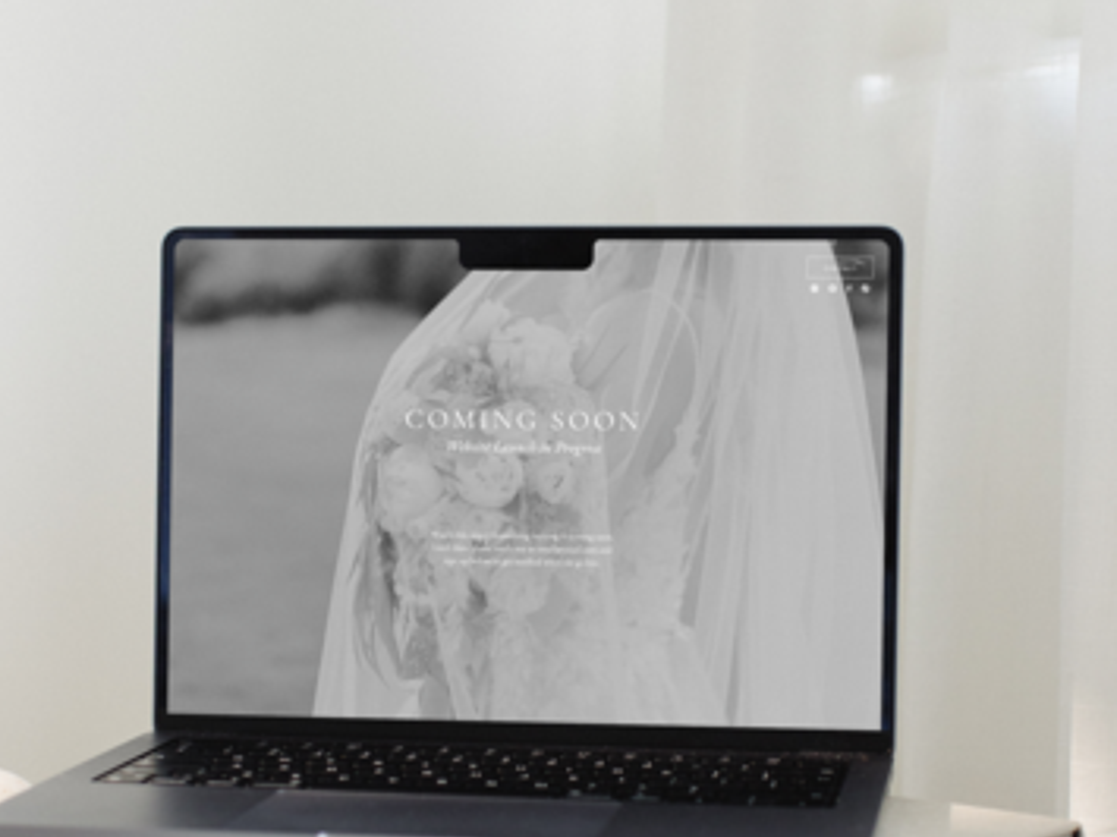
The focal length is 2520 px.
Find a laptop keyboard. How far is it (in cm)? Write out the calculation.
Pixel: (492, 769)
Endpoints: (102, 775), (844, 775)
Apparent size = 844 - 102 = 742 px
Real size ≈ 28.6 cm
Depth = focal length × real size / apparent size = 2520 × 28.6 / 742 = 97.1 cm
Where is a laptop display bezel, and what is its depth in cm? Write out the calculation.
Pixel: (527, 728)
Endpoints: (162, 539), (898, 520)
Apparent size = √((898 - 162)² + (539 - 520)²) = 736 px
Real size ≈ 29.6 cm
Depth = focal length × real size / apparent size = 2520 × 29.6 / 736 = 101.3 cm
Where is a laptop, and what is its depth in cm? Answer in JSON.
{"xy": [517, 555], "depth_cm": 104.4}
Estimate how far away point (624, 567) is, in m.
1.040
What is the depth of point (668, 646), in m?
1.034
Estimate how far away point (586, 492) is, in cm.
104.4
